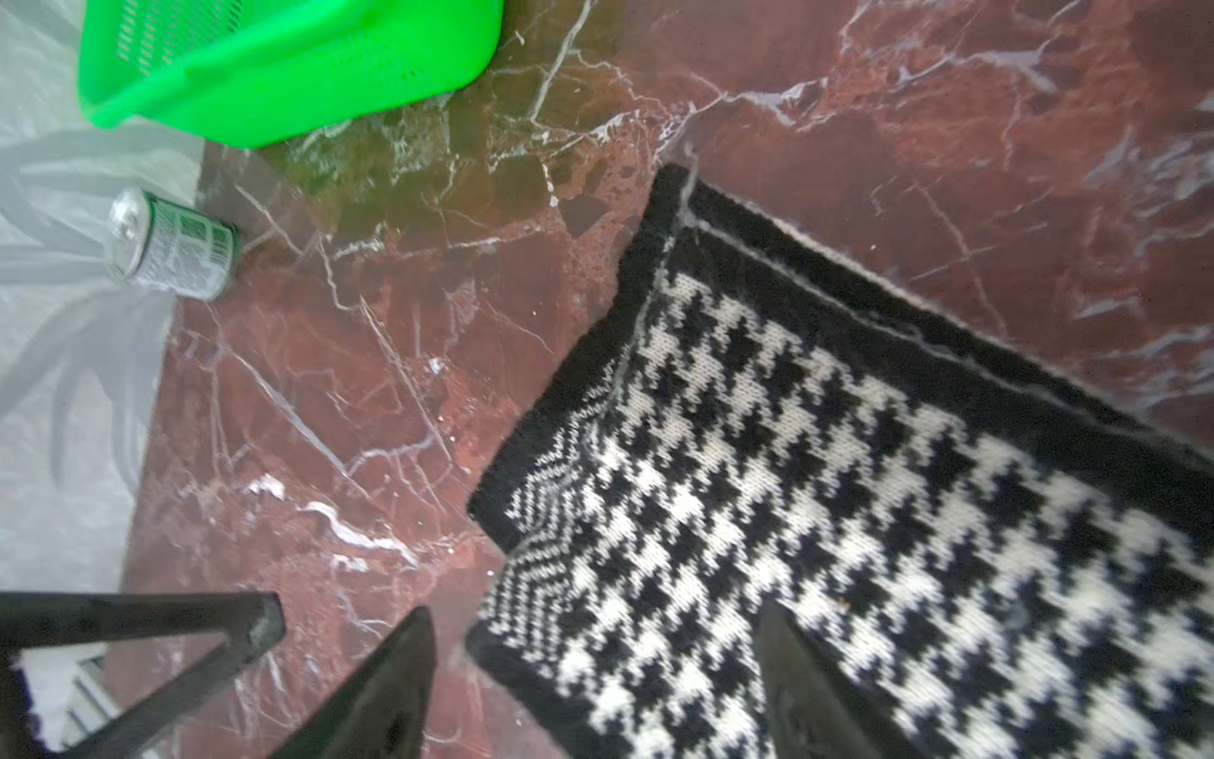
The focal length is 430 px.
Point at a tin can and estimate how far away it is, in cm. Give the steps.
Location: (171, 248)
Edges: (154, 288), (184, 206)
Apparent span = √((184 − 154)² + (288 − 206)²) = 87 px
Real span ≈ 6.9 cm
Depth = focal length × real span ÷ apparent span = 430 × 6.9 ÷ 87 = 34.1 cm
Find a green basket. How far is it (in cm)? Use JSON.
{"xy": [398, 43], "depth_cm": 23.5}
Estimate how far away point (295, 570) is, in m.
0.312
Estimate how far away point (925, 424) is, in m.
0.150
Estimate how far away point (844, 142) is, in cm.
18.6
